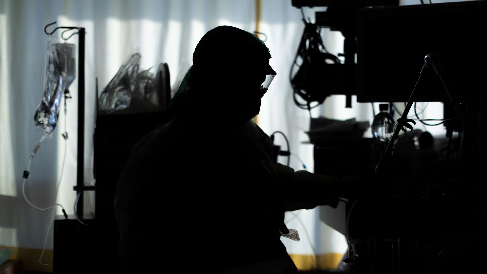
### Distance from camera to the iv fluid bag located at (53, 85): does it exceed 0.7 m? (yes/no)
Yes

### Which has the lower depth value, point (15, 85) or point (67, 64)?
point (67, 64)

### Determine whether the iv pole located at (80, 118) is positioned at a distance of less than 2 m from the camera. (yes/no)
Yes

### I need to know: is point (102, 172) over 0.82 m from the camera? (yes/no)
Yes

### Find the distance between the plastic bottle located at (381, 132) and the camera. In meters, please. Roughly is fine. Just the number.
1.5

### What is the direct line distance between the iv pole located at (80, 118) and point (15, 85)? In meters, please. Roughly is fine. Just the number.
0.6

